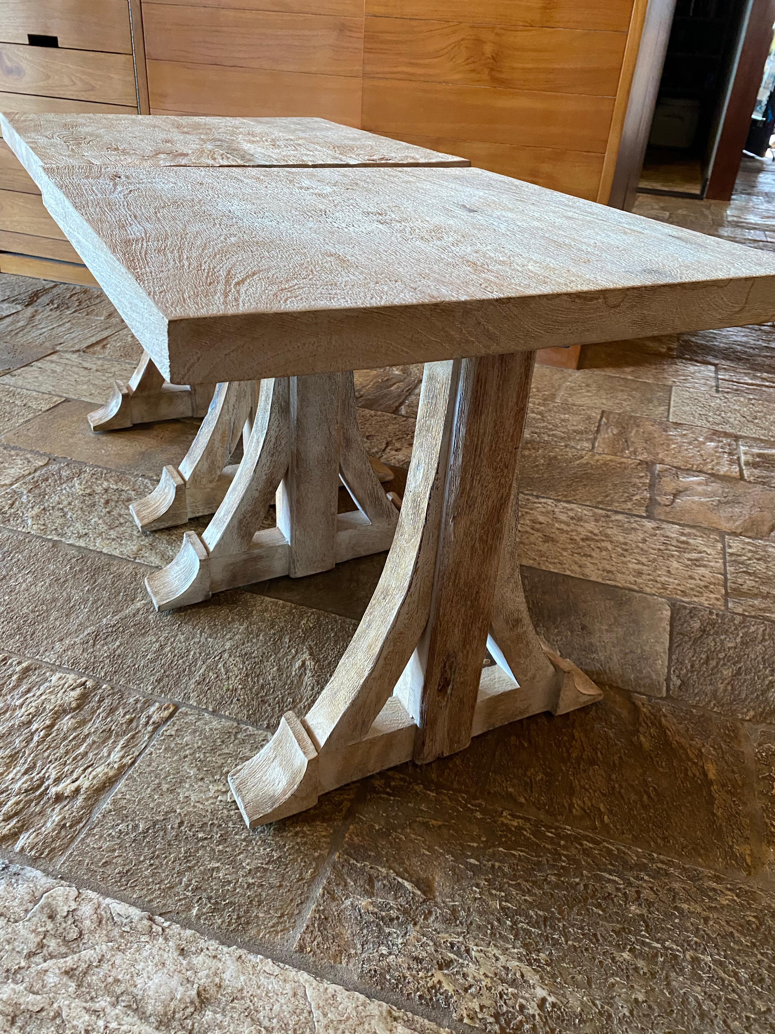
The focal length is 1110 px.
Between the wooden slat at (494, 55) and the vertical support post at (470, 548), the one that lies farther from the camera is the wooden slat.
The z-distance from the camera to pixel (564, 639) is 2.2 meters.
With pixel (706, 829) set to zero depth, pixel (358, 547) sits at 0.6 meters.
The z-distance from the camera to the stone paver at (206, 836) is 1.7 meters.
